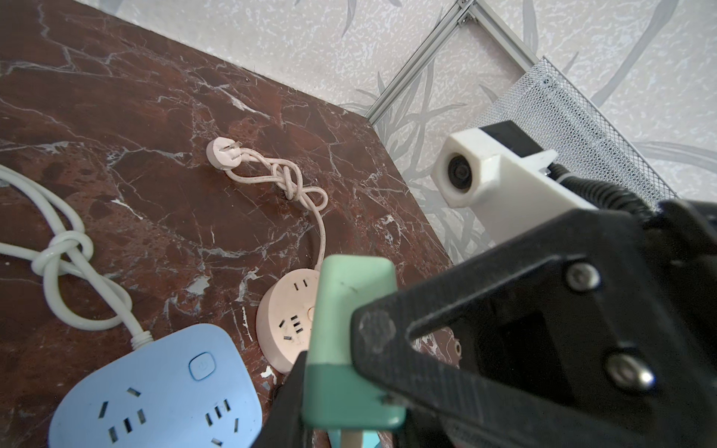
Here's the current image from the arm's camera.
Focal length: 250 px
[request] From where this photo was taken, how far away is pixel (283, 377)?
[reply] 24.5cm
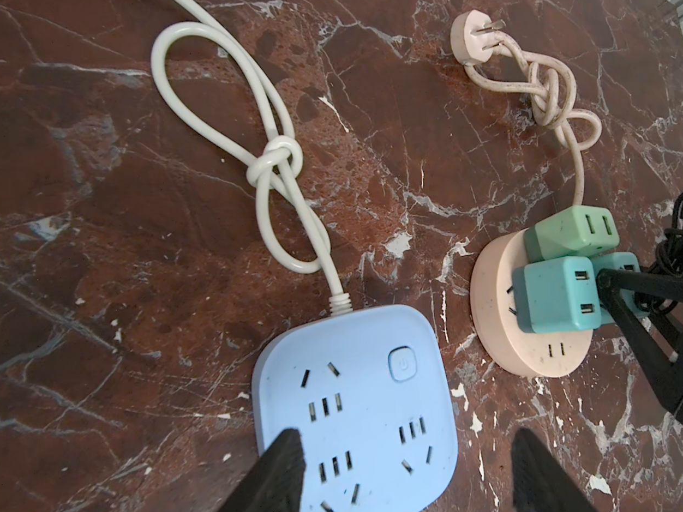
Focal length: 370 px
[request] From where this photo was taken, how far away is pixel (101, 299)?
[reply] 18.8cm
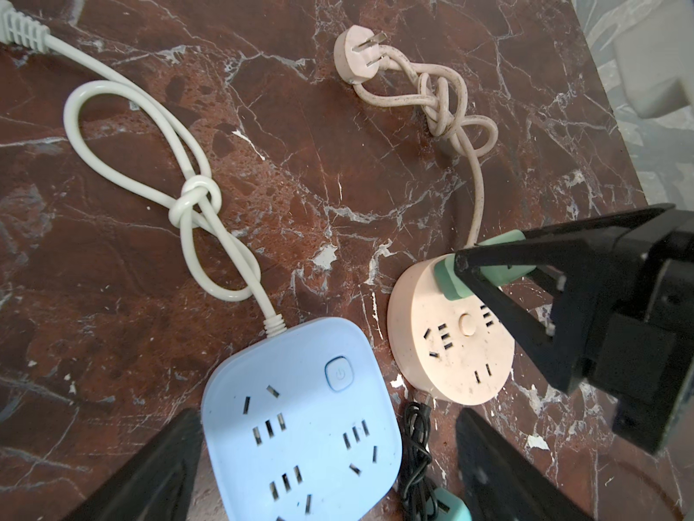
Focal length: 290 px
[request] From where this photo was taken, how far away is pixel (56, 134)?
[reply] 15.0cm
